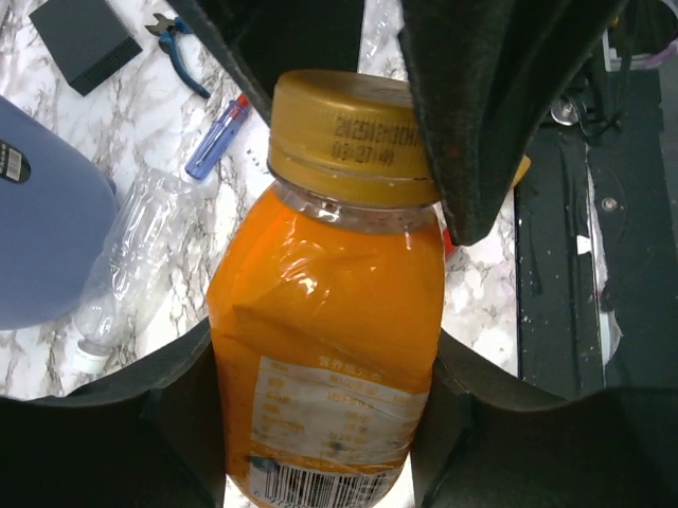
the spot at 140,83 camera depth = 21 inches
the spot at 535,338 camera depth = 14 inches
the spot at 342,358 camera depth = 3 inches
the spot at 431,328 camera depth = 3 inches
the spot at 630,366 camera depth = 13 inches
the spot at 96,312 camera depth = 16 inches
